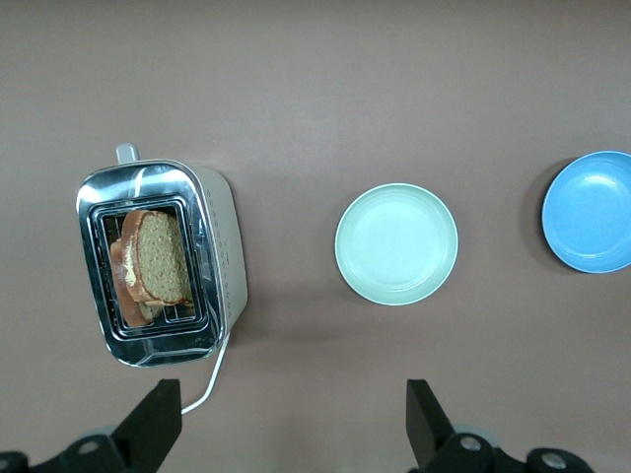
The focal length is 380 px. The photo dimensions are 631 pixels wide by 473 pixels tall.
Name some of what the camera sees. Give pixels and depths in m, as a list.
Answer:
- bread (159, 256): 0.430 m

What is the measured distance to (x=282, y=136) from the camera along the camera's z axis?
0.61 m

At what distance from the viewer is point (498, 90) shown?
0.61 meters

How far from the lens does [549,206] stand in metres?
0.62

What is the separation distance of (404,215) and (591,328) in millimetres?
388

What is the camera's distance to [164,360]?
0.47 meters

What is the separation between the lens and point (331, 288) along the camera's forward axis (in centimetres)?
64.8

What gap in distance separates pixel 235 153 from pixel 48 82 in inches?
12.33

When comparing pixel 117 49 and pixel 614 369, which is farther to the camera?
pixel 614 369

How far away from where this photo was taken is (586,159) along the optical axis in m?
0.61

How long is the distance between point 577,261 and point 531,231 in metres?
0.09

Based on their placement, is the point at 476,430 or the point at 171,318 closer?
the point at 171,318

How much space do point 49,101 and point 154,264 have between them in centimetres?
39.7

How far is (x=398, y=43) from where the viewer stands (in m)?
0.60

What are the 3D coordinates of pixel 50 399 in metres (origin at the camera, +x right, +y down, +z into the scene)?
(-0.473, 0.280, 0.668)

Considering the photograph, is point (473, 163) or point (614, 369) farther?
point (614, 369)

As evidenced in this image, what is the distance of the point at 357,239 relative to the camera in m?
0.63

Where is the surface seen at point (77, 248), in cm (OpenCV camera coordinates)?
(-40.5, 1.3, 63.5)
